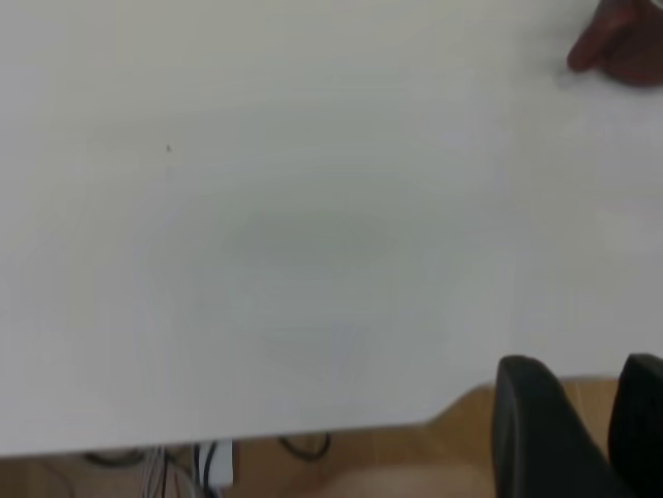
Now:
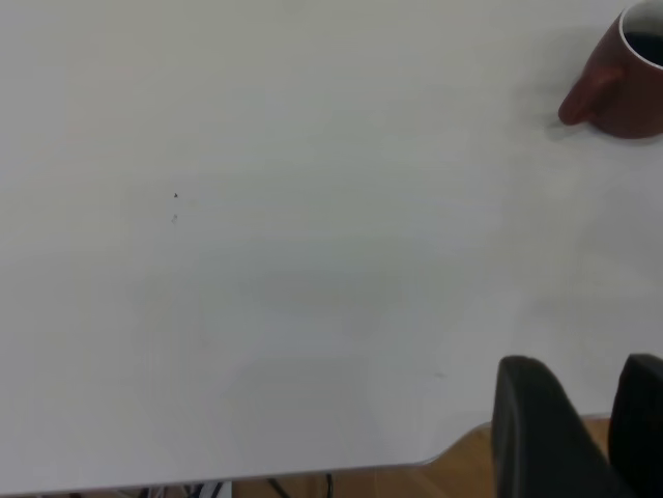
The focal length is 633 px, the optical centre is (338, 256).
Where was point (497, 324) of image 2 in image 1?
[499, 282]
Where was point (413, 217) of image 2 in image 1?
[414, 171]
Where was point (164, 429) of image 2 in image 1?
[161, 389]
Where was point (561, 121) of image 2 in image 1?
[571, 67]
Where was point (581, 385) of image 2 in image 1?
[583, 344]
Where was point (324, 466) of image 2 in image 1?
[322, 426]
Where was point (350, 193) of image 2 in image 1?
[349, 146]
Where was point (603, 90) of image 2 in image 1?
[615, 35]
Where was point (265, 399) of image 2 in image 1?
[263, 359]
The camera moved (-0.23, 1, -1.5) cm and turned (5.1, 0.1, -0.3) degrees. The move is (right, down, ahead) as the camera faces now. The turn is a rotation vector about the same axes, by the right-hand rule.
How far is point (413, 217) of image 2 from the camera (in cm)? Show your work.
Same point in image 1: (414, 171)
Lens distortion: small
With the camera's turn undone = (414, 171) rotated by (-5.1, -0.1, 0.3) degrees = (413, 228)
Shift in y = 228 - 217 = 11 px
Pixels from centre = 228 - 256 = -28 px
Depth = (focal length * move down - pixels from centre * move ahead) / shift = (633 * 1 - (-28) * (-1.5)) / 11 = (633 - 42) / 11 = 591 / 11 = 53.7 cm
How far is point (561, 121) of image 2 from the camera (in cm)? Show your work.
Same point in image 1: (571, 67)
Lens distortion: small
With the camera's turn undone = (571, 67) rotated by (-5.1, -0.1, 0.3) degrees = (565, 128)
Shift in y = 128 - 121 = 7 px, too small to triangulate
Estimated depth ~ 57.5 cm
